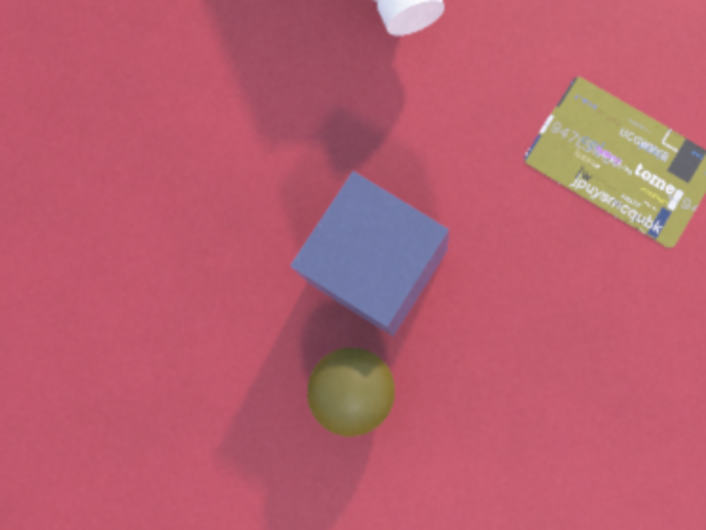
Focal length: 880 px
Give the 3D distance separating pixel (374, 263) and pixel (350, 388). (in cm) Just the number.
5.5

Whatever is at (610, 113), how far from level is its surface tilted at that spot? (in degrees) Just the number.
0

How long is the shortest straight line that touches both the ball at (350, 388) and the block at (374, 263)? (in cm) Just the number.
1.2

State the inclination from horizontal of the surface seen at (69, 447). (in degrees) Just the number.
0

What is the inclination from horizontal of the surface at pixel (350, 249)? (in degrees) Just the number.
0

